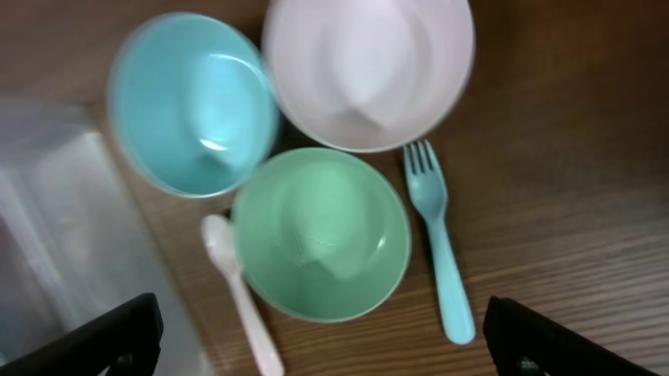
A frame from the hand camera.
distance from camera to the teal bowl at pixel (193, 111)?
A. 47.1 inches
B. 98.1 inches
C. 10.9 inches
D. 22.6 inches
Answer:
C
You're trying to reach the teal bowl at pixel (193, 111). Move left or right?
A. right
B. left
Answer:
B
Is the gripper to the left of the fork at pixel (429, 193) in the image?
A. No
B. Yes
Answer:
B
